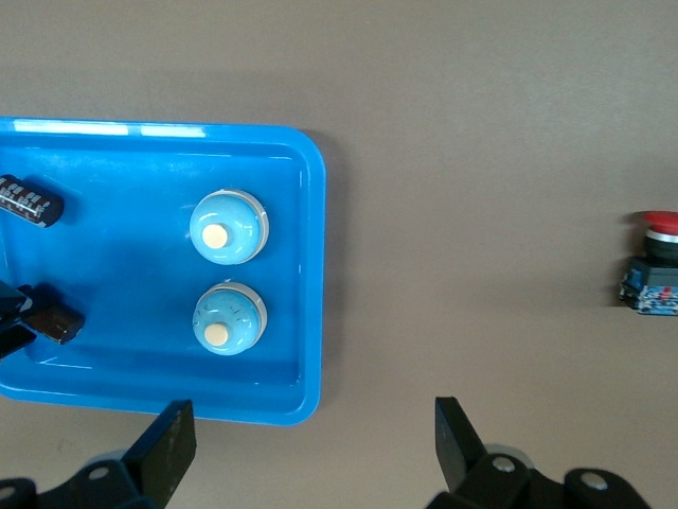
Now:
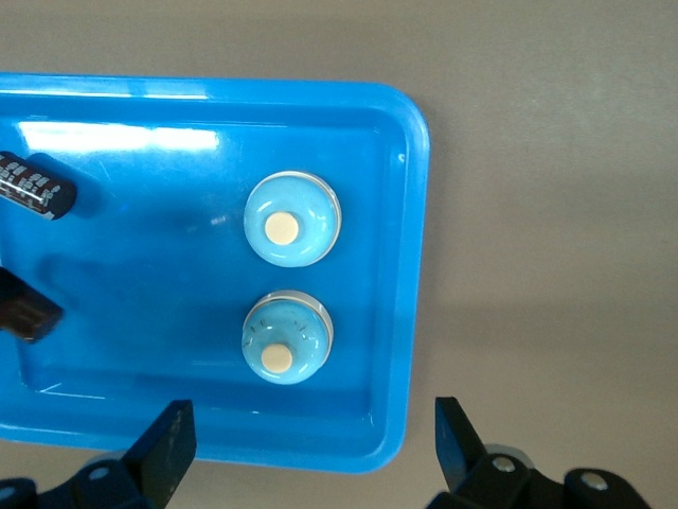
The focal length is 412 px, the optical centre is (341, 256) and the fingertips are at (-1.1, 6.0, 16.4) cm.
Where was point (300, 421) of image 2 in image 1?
[242, 385]
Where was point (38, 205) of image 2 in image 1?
[33, 216]
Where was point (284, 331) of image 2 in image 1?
[222, 314]
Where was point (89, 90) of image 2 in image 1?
[80, 130]
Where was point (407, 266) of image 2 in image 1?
[313, 263]
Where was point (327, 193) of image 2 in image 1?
[253, 207]
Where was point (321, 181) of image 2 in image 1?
[249, 197]
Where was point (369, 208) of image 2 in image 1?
[288, 217]
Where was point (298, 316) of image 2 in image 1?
[233, 302]
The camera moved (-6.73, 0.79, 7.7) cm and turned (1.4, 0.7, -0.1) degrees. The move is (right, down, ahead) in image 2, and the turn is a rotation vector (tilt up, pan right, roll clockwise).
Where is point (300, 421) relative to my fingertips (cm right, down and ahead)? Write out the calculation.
Same point in image 1: (242, 385)
Lens distortion: small
Without the rotation = (242, 385) rotated by (-1.4, -0.7, 0.1) degrees = (236, 396)
Shift in x = 236 − 300 = -64 px
Pixels from centre = 236 − 341 = -105 px
Depth = (focal length × move right − pixels from centre × move ahead) / shift = (412 × (-6.73) − (-105) × 7.7) / (-64) = (-2772.76 − (-808.5)) / (-64) = -1964.26 / (-64) = 30.7 cm
Right of the camera ≈ -3.1 cm
Down from the camera ≈ 12.4 cm
From the fingertips = (right, down, depth) − fingertips = (-3.1, 12.4, 30.7) − (-1.1, 6.0, 16.4) = (-2.0, 6.4, 14.3) cm
Between the fingers? no
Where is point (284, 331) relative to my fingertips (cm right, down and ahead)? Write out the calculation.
Same point in image 1: (222, 314)
Lens distortion: small
Without the rotation = (222, 314) rotated by (-1.4, -0.7, 0.1) degrees = (216, 324)
Shift in x = 216 − 284 = -68 px
Pixels from centre = 216 − 341 = -125 px
Depth = (focal length × move right − pixels from centre × move ahead) / shift = (412 × (-6.73) − (-125) × 7.7) / (-68) = (-2772.76 − (-962.5)) / (-68) = -1810.26 / (-68) = 26.6 cm
Right of the camera = (x − centre x) × depth / focal length = (284 − 341) × 26.6 / 412 = -3.7 cm
Down from the camera = (y − centre y) × depth / focal length = (331 − 256) × 26.6 / 412 = 4.8 cm
From the fingertips = (right, down, depth) − fingertips = (-3.7, 4.8, 26.6) − (-1.1, 6.0, 16.4) = (-2.6, -1.2, 10.2) cm
Between the fingers? no
